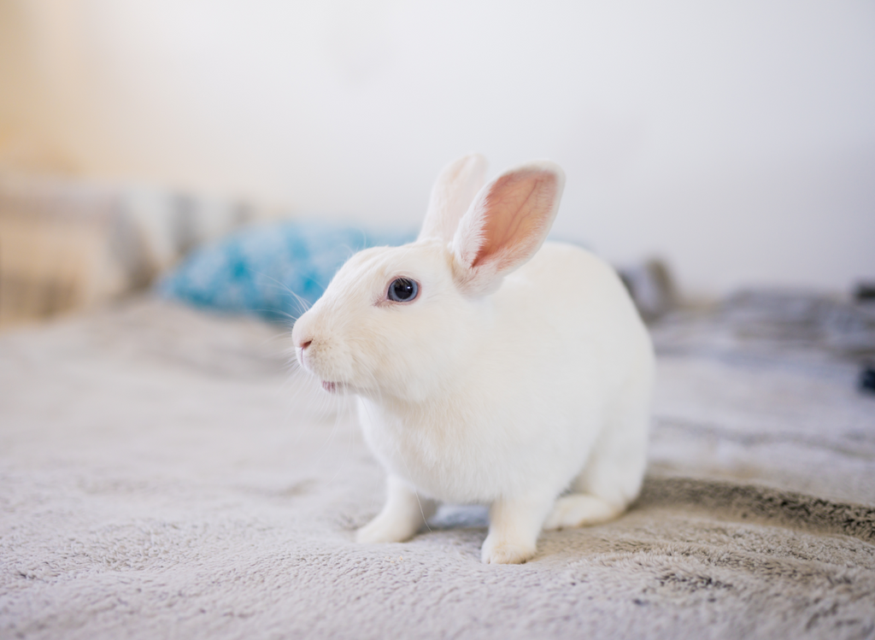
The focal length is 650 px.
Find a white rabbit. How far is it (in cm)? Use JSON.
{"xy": [488, 365], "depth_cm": 43.2}
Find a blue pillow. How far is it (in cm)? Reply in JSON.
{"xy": [270, 268], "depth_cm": 110.6}
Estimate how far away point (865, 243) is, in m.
1.137
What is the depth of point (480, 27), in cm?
122.8
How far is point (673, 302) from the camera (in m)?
1.280
